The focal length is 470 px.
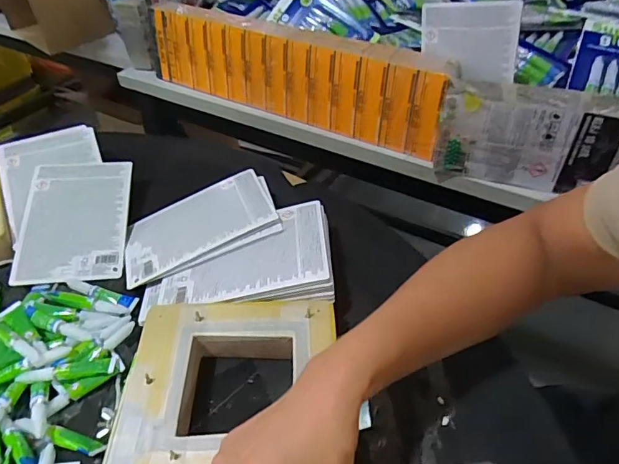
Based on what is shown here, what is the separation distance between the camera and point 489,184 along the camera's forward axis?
1.943 feet

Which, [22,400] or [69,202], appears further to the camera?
[69,202]

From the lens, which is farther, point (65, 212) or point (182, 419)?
point (65, 212)

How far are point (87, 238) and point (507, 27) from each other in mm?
522

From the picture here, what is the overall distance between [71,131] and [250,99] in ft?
0.898

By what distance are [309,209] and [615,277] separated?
0.274 metres

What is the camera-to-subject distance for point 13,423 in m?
0.371

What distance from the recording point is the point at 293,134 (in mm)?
717

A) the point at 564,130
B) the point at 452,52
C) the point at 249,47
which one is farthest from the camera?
the point at 249,47

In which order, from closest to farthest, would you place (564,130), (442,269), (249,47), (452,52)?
(442,269) < (564,130) < (452,52) < (249,47)

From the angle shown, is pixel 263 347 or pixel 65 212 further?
pixel 65 212

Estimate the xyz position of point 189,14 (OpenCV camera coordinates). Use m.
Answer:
(-0.188, -0.338, 0.731)

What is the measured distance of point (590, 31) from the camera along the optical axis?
0.603 meters

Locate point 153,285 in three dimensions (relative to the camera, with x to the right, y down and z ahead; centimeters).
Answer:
(-16.0, 5.5, 47.0)

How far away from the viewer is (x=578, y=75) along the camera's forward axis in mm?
578

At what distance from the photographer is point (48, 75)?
220.1 cm

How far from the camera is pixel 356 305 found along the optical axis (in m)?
0.466

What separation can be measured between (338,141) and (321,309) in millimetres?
337

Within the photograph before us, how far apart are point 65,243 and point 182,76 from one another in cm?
40.7

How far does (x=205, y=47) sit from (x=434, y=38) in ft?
1.164

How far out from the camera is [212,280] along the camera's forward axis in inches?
17.73

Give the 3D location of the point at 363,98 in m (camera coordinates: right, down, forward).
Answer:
(0.070, -0.177, 0.631)

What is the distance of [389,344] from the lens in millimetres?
280
